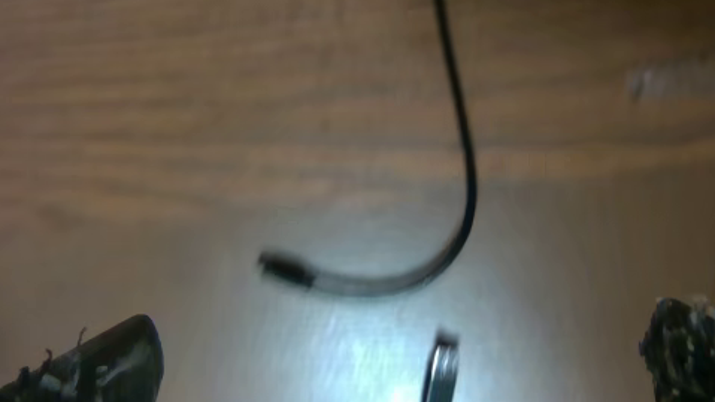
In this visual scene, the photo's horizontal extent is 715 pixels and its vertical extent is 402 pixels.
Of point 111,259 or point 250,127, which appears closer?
point 250,127

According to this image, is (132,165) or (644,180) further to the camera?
(132,165)

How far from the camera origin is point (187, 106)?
0.25 m

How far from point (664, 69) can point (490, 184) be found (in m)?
0.09

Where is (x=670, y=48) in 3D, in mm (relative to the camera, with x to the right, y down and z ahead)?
(140, -68, 204)

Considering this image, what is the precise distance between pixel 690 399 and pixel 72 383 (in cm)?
10.0

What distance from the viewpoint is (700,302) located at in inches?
8.66

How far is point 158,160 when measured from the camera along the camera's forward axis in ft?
0.83

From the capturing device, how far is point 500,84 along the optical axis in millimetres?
219

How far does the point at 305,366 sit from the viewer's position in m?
0.26

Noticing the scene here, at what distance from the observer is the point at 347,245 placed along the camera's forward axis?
0.802ft

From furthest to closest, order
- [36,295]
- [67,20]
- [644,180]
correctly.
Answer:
[36,295] > [67,20] > [644,180]

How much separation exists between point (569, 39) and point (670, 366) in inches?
6.59

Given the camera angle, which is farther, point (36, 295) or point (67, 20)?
point (36, 295)

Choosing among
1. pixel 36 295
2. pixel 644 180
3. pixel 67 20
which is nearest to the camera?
pixel 644 180

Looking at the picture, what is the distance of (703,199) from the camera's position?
8.35 inches

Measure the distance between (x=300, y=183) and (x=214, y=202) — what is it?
4.7 centimetres

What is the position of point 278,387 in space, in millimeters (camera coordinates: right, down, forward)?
(-41, 99, 264)

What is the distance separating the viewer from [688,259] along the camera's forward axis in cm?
21.8

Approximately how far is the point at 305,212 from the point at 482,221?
88 mm

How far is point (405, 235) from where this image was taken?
0.783ft

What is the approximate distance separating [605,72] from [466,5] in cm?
7.0

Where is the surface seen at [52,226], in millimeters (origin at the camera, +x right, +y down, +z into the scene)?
(-163, 13, 270)
